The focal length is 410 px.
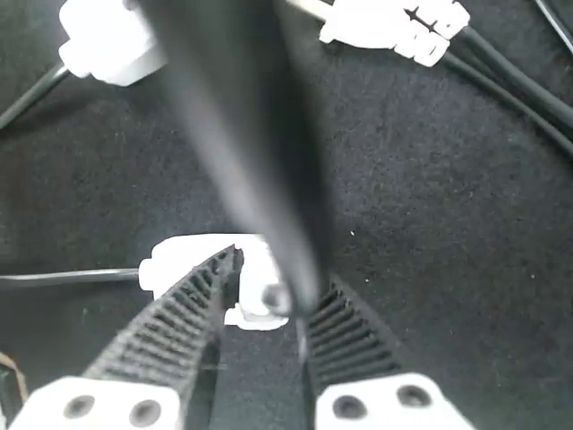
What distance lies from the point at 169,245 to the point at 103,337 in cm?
5.0

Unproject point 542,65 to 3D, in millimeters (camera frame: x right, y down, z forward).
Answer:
(80, -44, 124)

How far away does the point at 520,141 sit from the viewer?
5.08 inches

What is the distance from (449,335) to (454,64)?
0.298 ft

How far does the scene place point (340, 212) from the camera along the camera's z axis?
0.461 ft

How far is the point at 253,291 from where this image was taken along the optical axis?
11.9 centimetres

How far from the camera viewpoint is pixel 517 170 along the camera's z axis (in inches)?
5.14

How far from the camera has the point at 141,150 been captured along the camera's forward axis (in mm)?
146

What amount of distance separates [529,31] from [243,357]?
5.72 inches

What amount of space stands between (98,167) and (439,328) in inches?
5.30

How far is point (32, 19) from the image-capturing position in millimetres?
144

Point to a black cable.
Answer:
(241, 134)

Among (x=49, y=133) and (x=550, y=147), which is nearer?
(x=550, y=147)

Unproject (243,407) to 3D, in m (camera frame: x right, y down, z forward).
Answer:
(-0.015, 0.076, 0.158)

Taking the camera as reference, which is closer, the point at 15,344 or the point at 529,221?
the point at 529,221

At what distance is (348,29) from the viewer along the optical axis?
128mm

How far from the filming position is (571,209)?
13.0 cm

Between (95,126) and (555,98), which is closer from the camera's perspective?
(555,98)

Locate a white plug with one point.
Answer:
(192,262)
